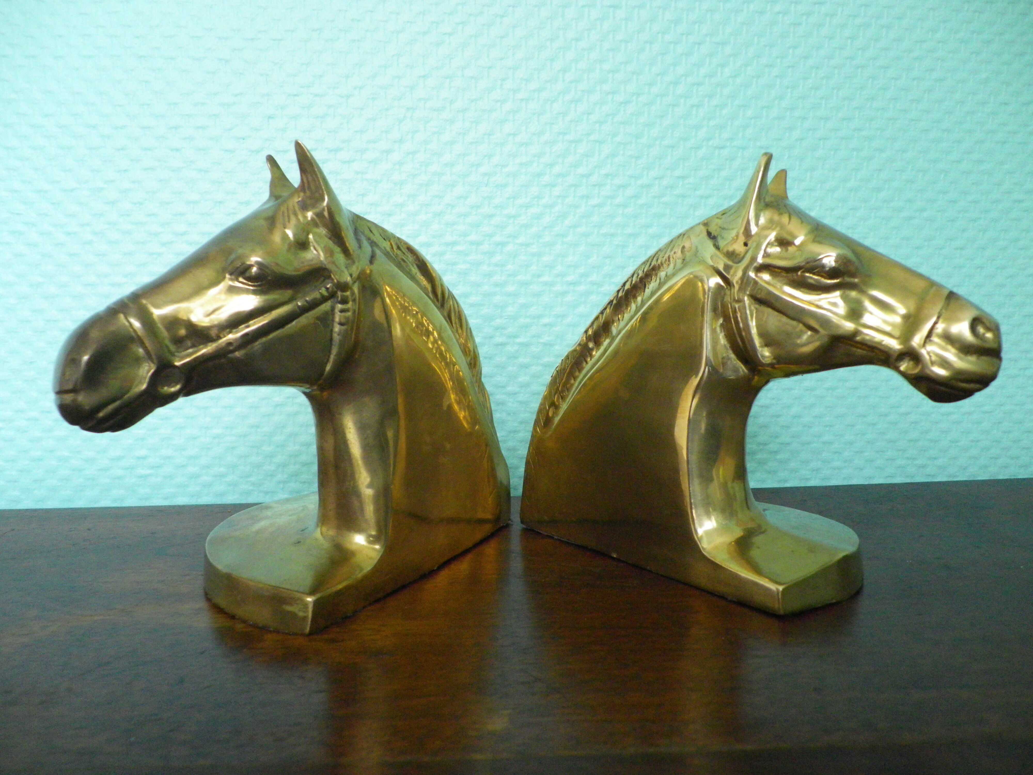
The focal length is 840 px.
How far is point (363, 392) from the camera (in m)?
0.285
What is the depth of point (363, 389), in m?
0.285
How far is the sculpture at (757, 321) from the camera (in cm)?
35.1
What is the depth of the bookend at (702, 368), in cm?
35.1
